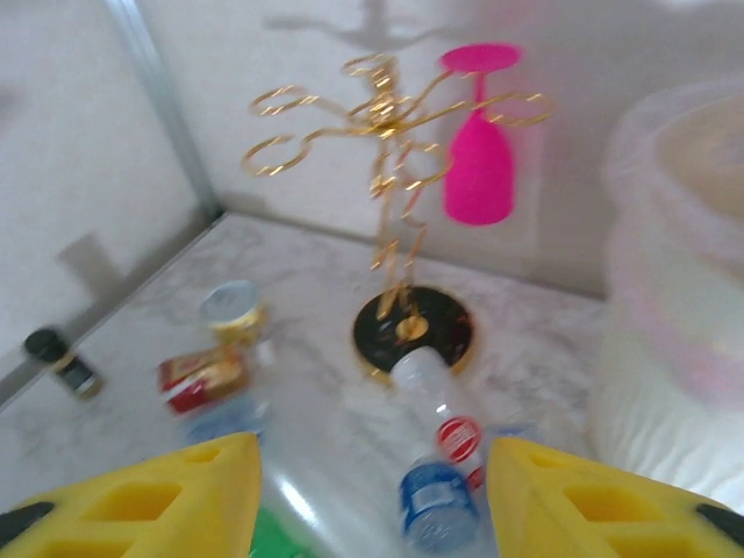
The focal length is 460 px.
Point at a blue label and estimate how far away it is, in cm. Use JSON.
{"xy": [433, 485], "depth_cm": 38.2}
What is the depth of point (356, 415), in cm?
51.5
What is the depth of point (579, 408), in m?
0.484
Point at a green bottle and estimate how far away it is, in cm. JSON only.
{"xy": [270, 528], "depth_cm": 39.3}
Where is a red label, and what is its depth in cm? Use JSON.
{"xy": [458, 436], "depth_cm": 42.3}
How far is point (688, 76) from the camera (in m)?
0.406
